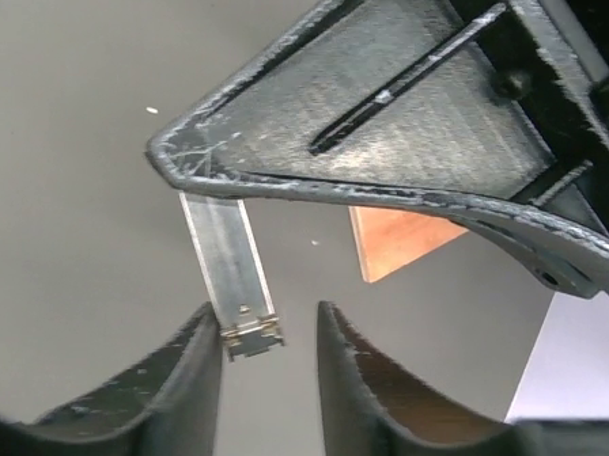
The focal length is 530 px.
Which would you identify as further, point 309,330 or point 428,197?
point 309,330

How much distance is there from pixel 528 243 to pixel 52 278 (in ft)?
1.075

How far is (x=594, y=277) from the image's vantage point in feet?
0.427

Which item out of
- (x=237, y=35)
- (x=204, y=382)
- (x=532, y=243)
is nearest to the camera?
(x=204, y=382)

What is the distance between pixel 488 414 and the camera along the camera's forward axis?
2.227 feet

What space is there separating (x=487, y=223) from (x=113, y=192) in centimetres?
30.4

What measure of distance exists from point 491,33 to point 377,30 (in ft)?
0.080

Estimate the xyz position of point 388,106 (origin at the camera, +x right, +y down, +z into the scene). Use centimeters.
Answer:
(1.9, -2.7, 12.1)

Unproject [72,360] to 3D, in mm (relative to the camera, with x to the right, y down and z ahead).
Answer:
(-171, 98, 382)

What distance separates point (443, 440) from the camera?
0.069 m

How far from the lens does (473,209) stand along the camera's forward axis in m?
0.119

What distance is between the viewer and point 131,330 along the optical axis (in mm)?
403

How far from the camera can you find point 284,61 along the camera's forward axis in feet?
0.391

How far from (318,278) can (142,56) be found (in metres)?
0.243

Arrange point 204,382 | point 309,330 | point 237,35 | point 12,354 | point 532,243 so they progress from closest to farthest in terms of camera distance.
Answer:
1. point 204,382
2. point 532,243
3. point 12,354
4. point 237,35
5. point 309,330

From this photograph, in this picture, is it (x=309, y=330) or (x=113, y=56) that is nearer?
(x=113, y=56)

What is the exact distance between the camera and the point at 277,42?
4.59 inches

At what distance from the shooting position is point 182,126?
0.119m

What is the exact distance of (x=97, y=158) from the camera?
1.213 ft

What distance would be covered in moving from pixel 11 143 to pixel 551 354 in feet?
2.165

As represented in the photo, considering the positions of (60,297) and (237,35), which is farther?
(237,35)

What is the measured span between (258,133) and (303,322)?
389mm

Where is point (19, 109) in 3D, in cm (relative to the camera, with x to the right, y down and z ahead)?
(-18.5, -7.7, 33.9)
